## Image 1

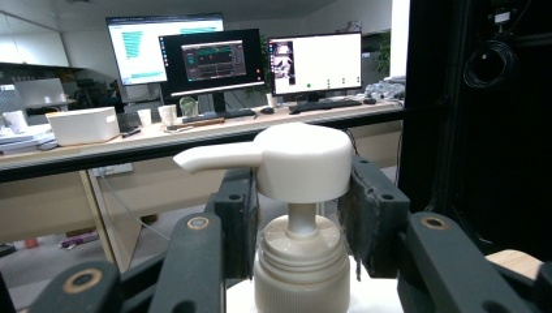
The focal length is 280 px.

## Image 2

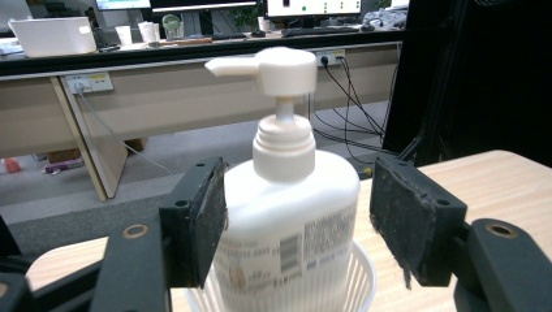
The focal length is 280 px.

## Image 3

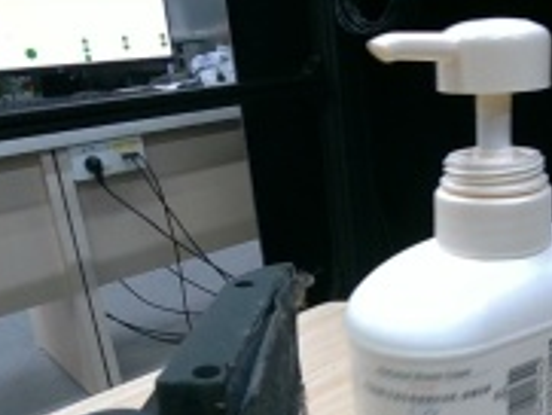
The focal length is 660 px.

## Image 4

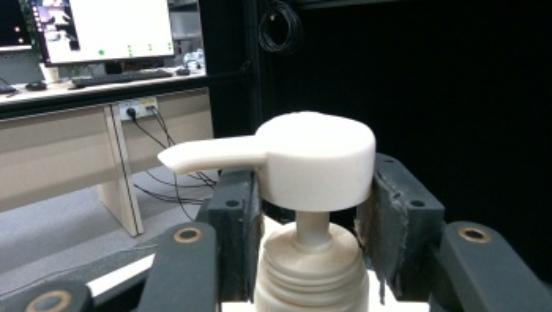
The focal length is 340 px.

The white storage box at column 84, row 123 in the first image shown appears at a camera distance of 1.28 m.
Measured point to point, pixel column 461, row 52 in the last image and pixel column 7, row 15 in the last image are 1.86 m apart.
